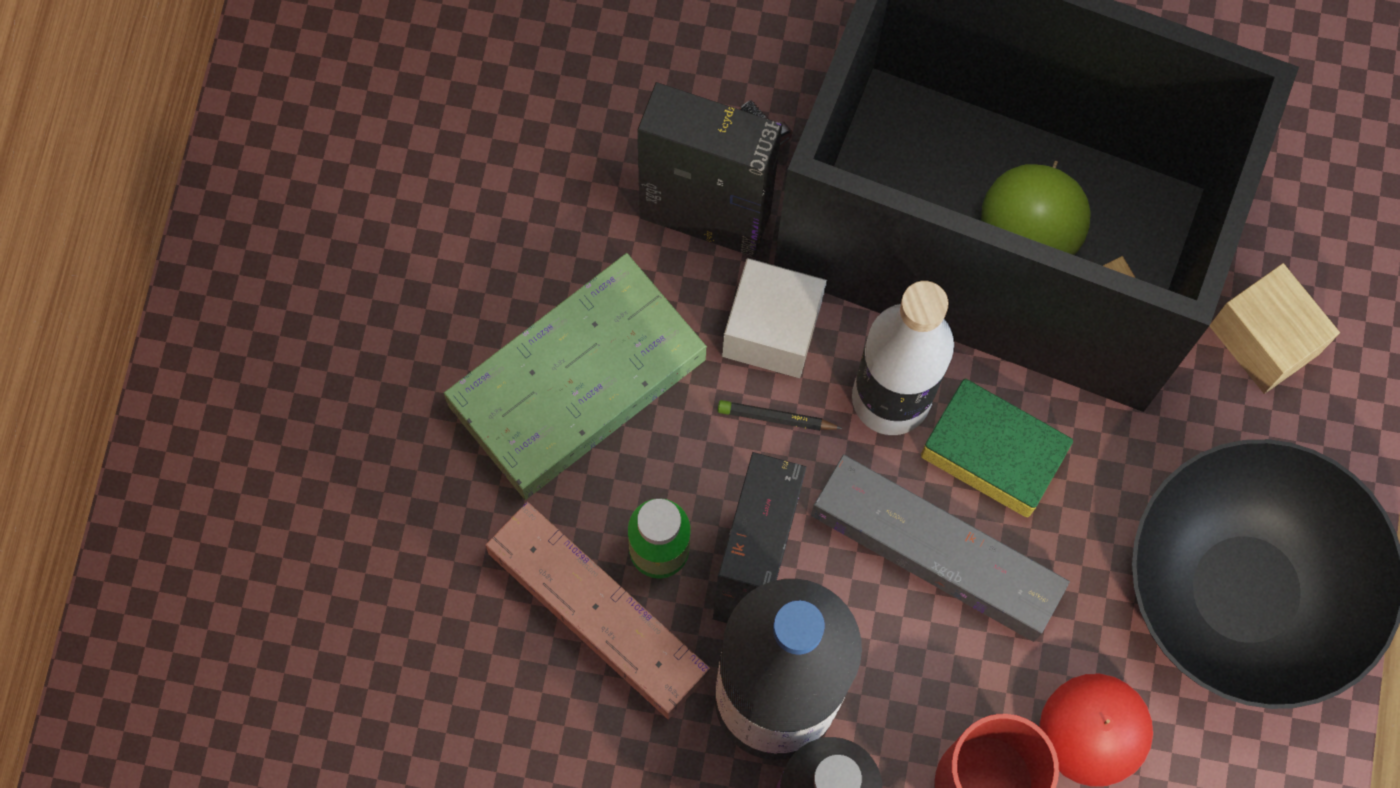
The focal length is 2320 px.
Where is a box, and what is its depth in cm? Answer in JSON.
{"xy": [706, 168], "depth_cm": 163.7}
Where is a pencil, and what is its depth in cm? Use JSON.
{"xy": [775, 416], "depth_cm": 173.7}
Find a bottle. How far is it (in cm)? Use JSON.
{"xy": [904, 361], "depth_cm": 159.0}
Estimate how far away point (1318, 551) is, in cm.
171.3
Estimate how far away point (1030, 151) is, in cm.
180.4
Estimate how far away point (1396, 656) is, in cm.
233.3
